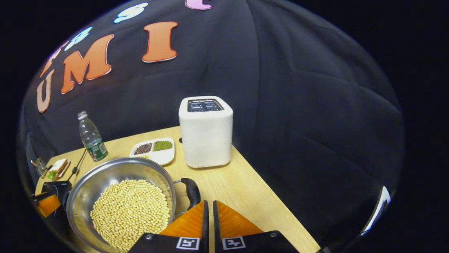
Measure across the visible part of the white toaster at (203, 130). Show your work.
True size: about 11.1 cm
Edges: (181, 133), (232, 128)
Apparent size = sqrt((232 - 181)^2 + (133 - 128)^2) = 51 px
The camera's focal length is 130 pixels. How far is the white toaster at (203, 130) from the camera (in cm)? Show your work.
Distance = focal length * true size / apparent size = 130 * 11.1 / 51 = 28.3 cm
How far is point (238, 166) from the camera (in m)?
0.332
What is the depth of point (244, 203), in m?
0.229
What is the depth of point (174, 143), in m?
0.455
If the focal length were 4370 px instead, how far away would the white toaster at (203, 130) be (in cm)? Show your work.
Distance = focal length * true size / apparent size = 4370 * 11.1 / 51 = 951.1 cm
